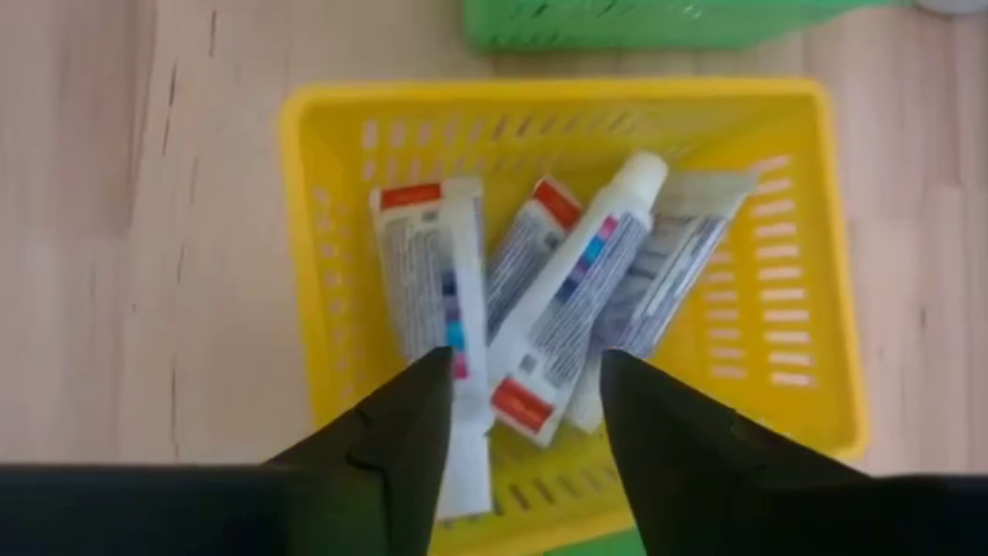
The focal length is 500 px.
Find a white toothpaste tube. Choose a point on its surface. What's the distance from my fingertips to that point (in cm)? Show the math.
Where the fingertips would meet: at (538, 365), depth ≈ 10.9 cm
White toothpaste tube: at (536, 354), depth ≈ 15.1 cm
Ahead = object depth - fingertip depth = 15.1 - 10.9 = 4.2 cm
Right of the fingertips ≈ 0.4 cm
Down from the fingertips ≈ 0.4 cm
Distance = √(ahead² + right² + down²) = √(4.2² + 0.4² + 0.4²) = 4.2 cm
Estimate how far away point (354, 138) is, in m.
0.123
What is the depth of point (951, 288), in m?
0.235
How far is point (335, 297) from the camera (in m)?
0.121
